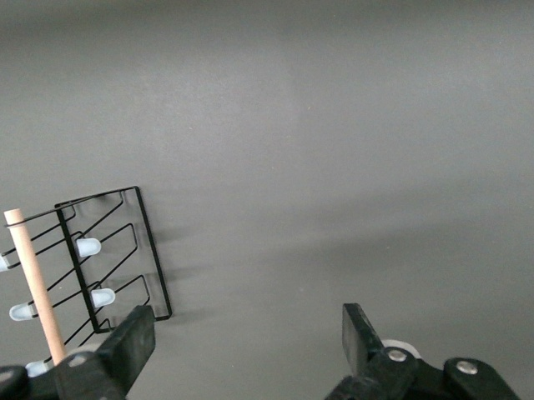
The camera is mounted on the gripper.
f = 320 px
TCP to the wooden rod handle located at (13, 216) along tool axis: 15.4 centimeters
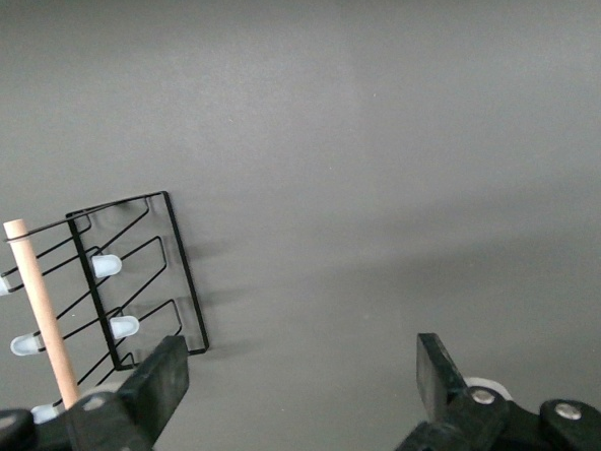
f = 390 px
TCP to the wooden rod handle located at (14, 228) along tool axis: 16.3 centimeters
